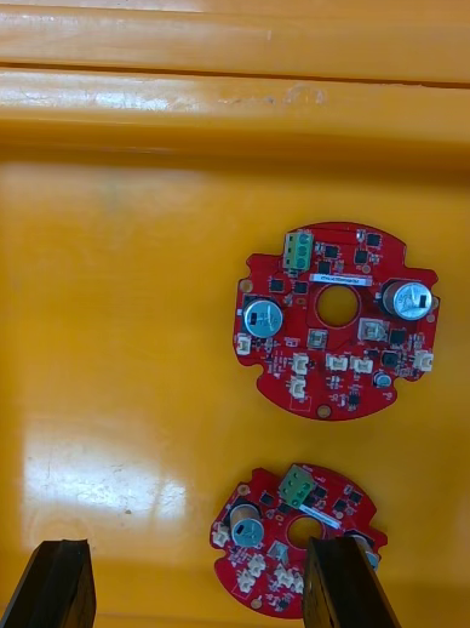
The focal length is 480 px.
Say how far the spot at (242, 187) is from the spot at (360, 530).
[A] 10.8cm [B] 18.9cm
[B] 18.9cm

Which is more close to camera, the spot at (360, 530) or the spot at (242, 187)?
[A] the spot at (242, 187) [B] the spot at (360, 530)
[A] the spot at (242, 187)

What's the 3D distance the spot at (187, 274) to the spot at (274, 186)?
[A] 5.5cm [B] 12.0cm [C] 8.2cm [D] 17.7cm
[A] 5.5cm

